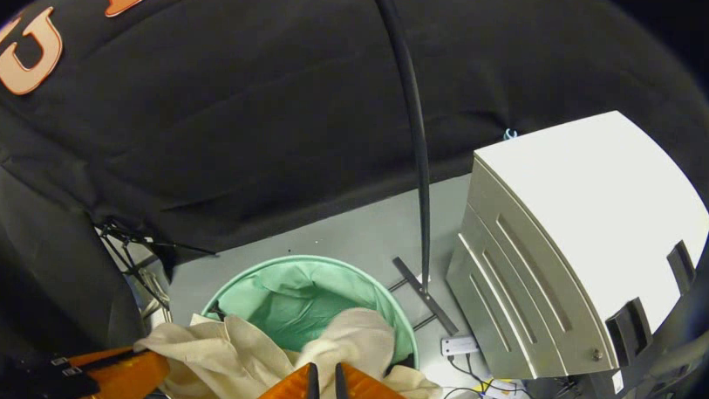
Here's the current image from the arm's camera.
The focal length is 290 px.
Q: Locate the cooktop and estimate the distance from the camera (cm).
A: I can't find the cooktop in this picture.
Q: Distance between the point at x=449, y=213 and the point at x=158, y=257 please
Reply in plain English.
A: They're about 122 centimetres apart.
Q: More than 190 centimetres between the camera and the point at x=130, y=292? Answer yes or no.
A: No
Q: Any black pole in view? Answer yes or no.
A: Yes
